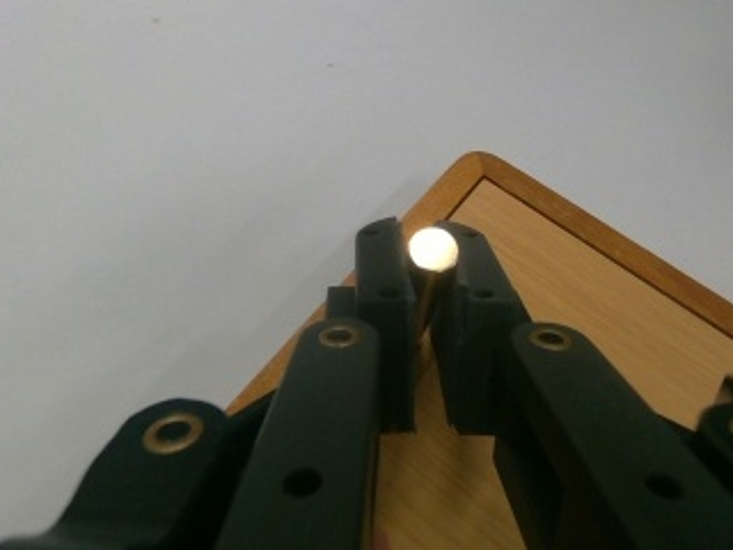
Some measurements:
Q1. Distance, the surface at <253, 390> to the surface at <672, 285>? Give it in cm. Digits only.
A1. 13.3

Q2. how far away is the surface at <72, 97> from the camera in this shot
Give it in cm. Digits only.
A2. 19.6

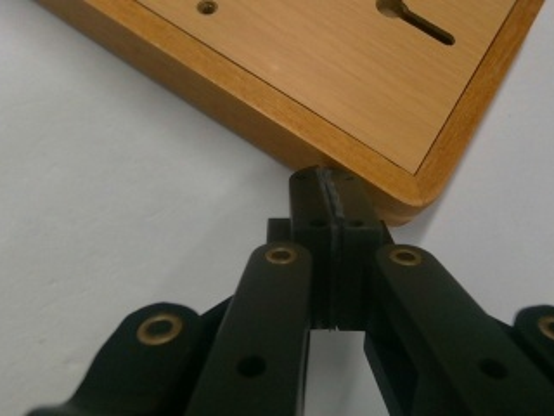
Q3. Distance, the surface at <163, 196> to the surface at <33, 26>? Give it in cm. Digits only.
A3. 8.0

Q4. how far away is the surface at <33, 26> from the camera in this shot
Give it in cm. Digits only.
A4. 13.2

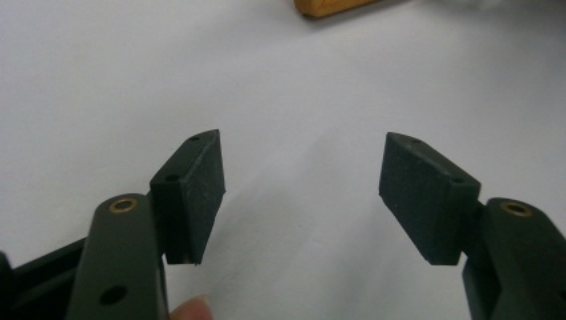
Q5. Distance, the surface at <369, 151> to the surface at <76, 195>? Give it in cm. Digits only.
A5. 13.3

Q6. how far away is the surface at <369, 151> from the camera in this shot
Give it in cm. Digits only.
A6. 14.3

